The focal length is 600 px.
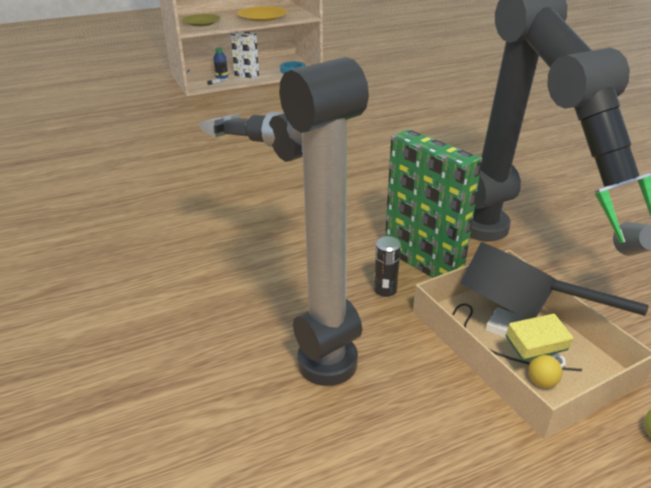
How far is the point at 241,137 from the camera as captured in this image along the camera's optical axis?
2.05m

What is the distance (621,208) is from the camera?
5.422 ft

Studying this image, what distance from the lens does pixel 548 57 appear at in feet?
3.83

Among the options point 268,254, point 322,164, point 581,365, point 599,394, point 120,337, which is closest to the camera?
point 322,164

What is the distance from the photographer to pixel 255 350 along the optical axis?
121.0 cm

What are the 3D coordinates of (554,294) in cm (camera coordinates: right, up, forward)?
(48.3, -10.5, 127.2)

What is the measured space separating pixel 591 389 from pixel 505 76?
0.67 m

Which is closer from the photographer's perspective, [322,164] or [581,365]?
[322,164]

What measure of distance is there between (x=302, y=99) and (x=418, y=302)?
0.59m

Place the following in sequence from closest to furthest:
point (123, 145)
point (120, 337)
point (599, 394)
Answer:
point (599, 394) < point (120, 337) < point (123, 145)

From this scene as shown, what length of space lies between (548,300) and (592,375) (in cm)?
19.7

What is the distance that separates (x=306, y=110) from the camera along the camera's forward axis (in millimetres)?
835

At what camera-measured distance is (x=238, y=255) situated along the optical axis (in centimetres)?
148.1

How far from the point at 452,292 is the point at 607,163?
0.41m

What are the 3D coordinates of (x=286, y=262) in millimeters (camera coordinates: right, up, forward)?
(-95, -44, 1458)

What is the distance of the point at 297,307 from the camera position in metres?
1.32

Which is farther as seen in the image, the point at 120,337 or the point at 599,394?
the point at 120,337

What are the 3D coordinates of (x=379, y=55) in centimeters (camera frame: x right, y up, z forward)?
(24.9, 86.8, 278.2)

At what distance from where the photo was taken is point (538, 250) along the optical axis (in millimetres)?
1493

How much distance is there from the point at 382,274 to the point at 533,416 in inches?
16.74

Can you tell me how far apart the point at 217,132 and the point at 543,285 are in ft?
2.31

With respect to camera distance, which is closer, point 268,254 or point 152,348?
point 152,348

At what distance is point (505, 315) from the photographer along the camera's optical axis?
4.125 feet
